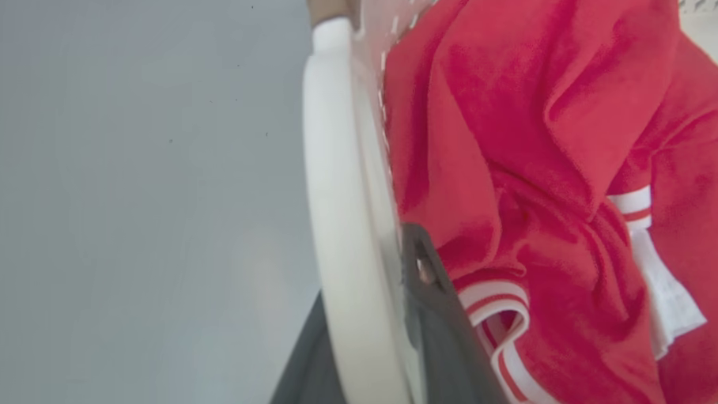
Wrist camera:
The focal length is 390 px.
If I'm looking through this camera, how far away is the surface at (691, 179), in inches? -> 4.8
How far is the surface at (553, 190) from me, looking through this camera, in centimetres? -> 13.1
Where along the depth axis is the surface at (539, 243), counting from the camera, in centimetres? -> 13.6
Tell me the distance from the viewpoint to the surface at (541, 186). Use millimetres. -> 133
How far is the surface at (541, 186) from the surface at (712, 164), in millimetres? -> 56
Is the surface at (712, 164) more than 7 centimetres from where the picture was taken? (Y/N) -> Y
